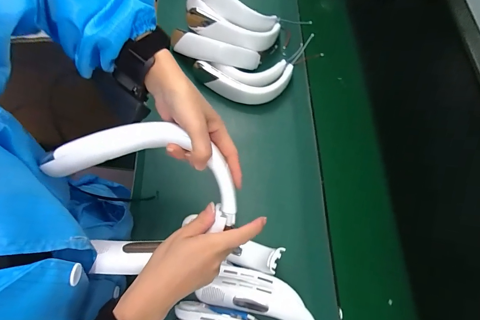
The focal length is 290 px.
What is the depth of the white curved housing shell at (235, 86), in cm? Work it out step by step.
Edge pixels: (194, 75), (291, 78)
True size ≈ 22.2 cm
Size in pixels = √((291 − 194)² + (78 − 75)²) = 97 px
Depth = focal length × true size ÷ size in pixels = 290 × 22.2 ÷ 97 = 66.4 cm
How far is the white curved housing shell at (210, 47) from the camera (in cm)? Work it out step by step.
Edge pixels: (171, 37), (259, 64)
True size ≈ 20.9 cm
Size in pixels = √((259 − 171)² + (64 − 37)²) = 92 px
Depth = focal length × true size ÷ size in pixels = 290 × 20.9 ÷ 92 = 65.9 cm
